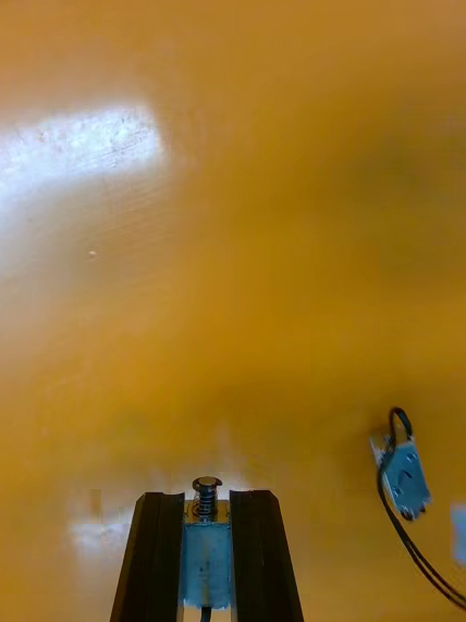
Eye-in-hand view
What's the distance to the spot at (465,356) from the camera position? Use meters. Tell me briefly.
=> The depth of the spot at (465,356) is 0.124m.
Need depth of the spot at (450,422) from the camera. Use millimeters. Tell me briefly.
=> The spot at (450,422) sits 129mm from the camera.
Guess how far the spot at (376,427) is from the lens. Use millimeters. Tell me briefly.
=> Along the camera's viewing axis, the spot at (376,427) is 129mm out.
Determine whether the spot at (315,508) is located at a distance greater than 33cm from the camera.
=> no
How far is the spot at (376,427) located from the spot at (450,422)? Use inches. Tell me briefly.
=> The distance separating the spot at (376,427) and the spot at (450,422) is roughly 0.9in.
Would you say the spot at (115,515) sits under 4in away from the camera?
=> no
